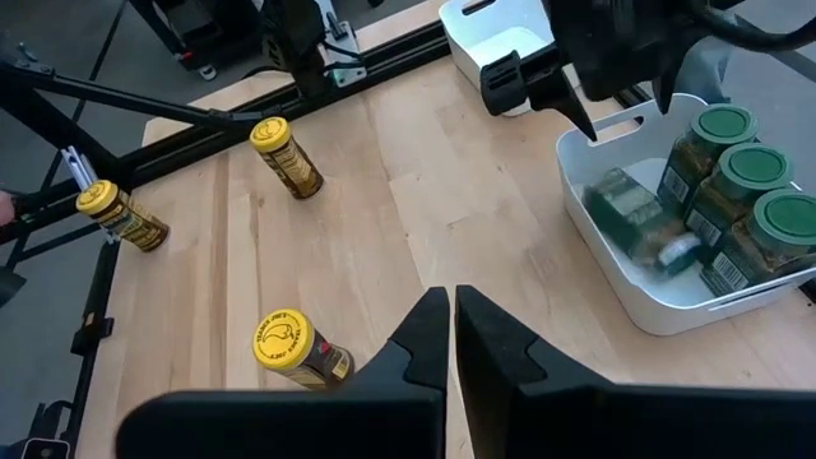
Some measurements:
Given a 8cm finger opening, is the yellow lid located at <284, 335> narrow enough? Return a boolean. True
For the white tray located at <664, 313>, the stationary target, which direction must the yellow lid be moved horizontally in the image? Right
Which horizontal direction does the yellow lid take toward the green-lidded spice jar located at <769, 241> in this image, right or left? Right
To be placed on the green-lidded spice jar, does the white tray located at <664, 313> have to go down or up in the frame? Up
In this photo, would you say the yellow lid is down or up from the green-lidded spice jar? Down
